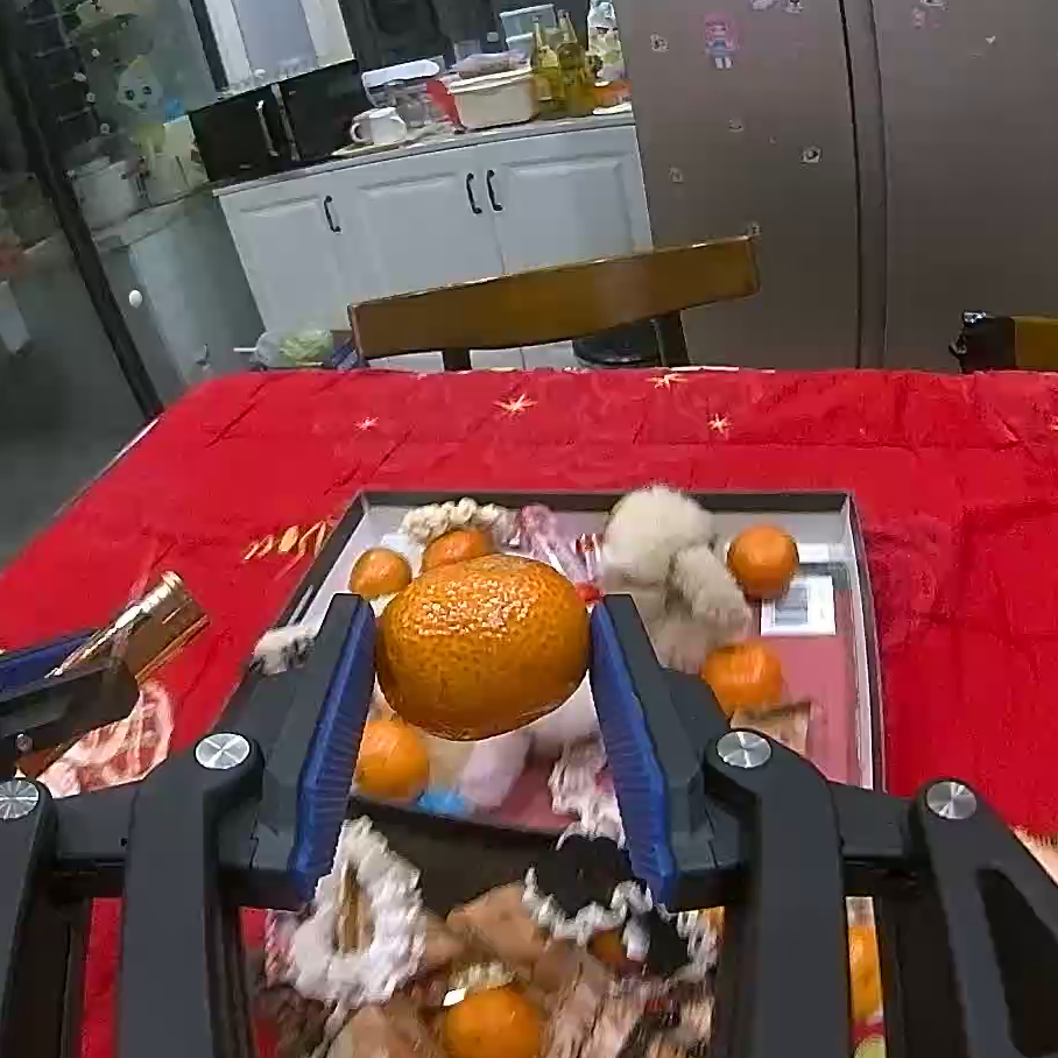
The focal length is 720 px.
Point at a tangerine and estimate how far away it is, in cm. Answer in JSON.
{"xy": [485, 640], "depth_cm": 10.9}
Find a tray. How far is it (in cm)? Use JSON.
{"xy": [822, 629], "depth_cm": 33.3}
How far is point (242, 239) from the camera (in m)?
2.13
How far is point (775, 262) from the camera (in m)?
1.20
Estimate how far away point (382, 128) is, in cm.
188.1
